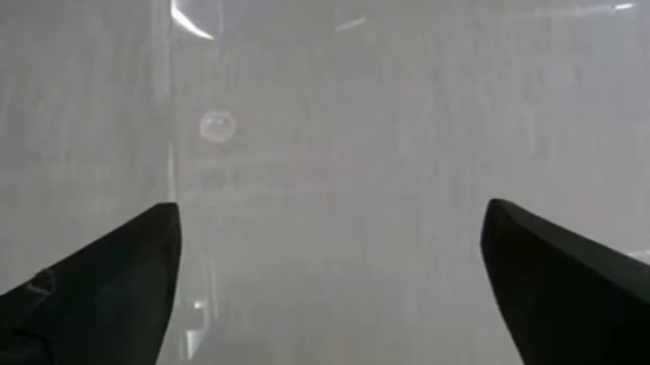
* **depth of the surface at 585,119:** 30.6 cm.
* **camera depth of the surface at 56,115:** 26.1 cm.
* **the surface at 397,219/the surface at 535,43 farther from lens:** The surface at 535,43.
